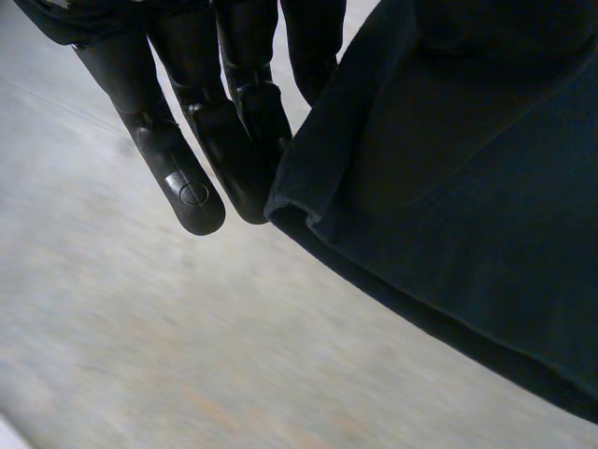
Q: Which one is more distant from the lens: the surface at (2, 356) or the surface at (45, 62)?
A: surface at (45, 62)
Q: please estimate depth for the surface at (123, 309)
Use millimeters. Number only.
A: 656
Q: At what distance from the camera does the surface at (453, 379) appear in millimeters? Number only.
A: 500
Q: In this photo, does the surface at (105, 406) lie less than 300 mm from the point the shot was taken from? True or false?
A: False
